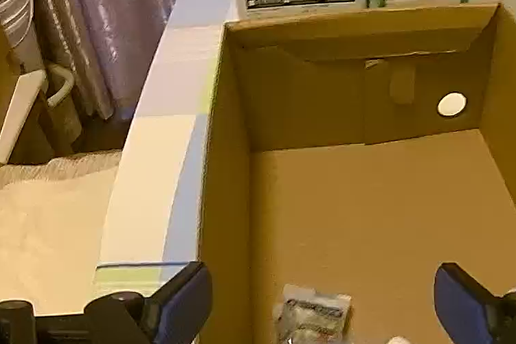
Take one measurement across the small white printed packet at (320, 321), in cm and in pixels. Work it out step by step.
Physical span ~ 4.7 cm
Edges: (276, 314), (350, 326)
Apparent span = sqrt((350 - 276)**2 + (326 - 314)**2) = 75 px
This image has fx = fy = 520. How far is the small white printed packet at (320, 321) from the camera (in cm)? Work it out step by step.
Distance from the camera = focal length * physical span / apparent span = 520 * 4.7 / 75 = 32.6 cm
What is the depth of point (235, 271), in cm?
30.0
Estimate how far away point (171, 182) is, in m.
0.437
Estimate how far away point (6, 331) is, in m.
0.077
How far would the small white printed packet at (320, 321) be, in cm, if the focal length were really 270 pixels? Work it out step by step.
Distance from the camera = focal length * physical span / apparent span = 270 * 4.7 / 75 = 16.9 cm
